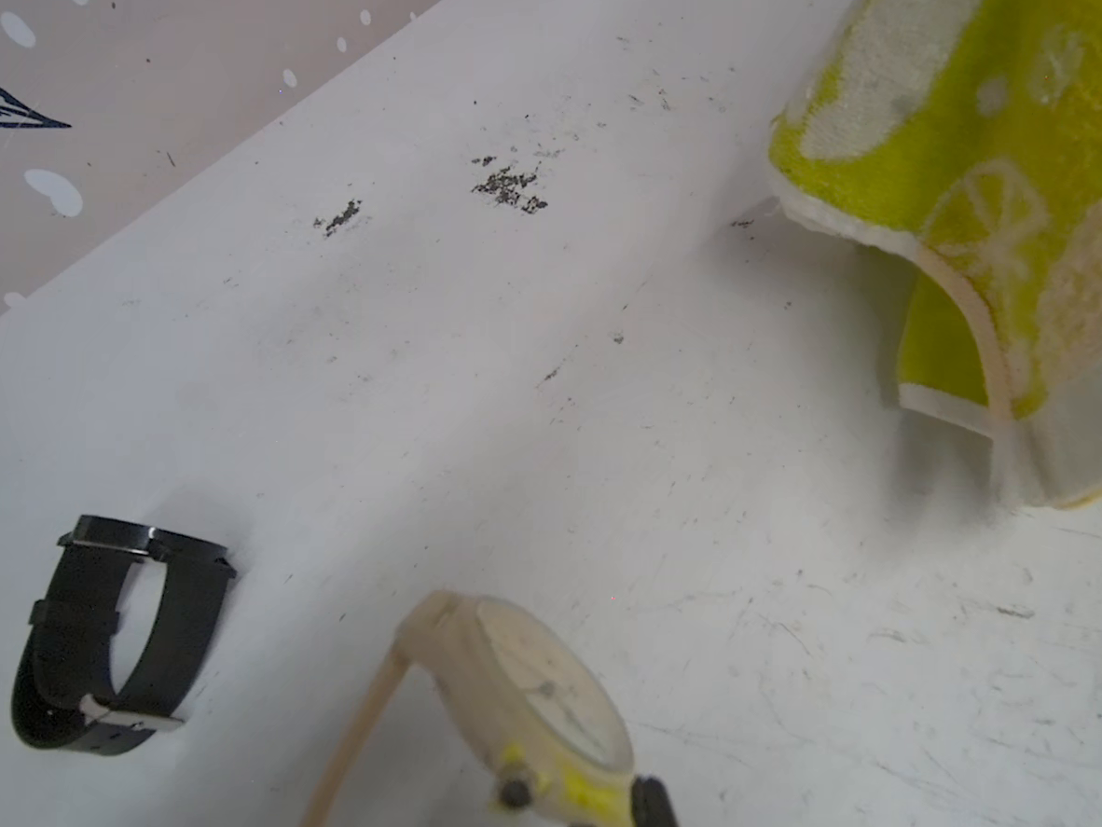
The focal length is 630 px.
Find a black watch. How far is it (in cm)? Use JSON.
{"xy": [116, 630], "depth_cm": 20.7}
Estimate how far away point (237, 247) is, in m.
0.336
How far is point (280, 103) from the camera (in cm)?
45.0
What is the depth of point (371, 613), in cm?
19.6
